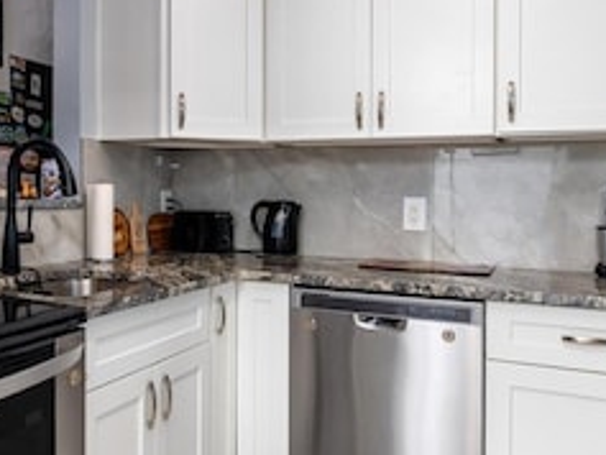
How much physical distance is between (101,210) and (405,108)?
1.12 m

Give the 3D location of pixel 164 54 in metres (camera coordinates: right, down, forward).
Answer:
(-0.51, -0.62, 2.36)

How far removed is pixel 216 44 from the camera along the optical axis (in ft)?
8.13

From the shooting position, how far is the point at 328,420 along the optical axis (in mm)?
2180

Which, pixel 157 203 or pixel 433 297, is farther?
pixel 157 203

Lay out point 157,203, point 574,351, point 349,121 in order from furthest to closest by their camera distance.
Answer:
point 157,203
point 349,121
point 574,351

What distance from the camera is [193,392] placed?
201 cm

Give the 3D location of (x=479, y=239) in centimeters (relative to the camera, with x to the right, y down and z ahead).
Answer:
(65, 4, 261)

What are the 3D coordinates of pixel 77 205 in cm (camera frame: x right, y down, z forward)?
(-82, -8, 232)

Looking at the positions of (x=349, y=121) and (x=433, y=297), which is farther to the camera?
(x=349, y=121)

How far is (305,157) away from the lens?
2.84m

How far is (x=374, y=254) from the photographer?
2.75 m

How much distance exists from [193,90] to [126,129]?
289 millimetres

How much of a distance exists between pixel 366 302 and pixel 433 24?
3.23 feet

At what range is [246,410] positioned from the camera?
7.54ft

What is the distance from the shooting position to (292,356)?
223cm

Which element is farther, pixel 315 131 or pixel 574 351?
pixel 315 131

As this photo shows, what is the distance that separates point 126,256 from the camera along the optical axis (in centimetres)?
257

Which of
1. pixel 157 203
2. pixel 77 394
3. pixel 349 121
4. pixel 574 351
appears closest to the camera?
pixel 77 394

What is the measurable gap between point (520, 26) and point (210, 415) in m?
1.59

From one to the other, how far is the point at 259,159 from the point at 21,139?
39.0 inches

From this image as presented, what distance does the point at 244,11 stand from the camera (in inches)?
99.9

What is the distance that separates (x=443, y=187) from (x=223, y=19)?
1060mm
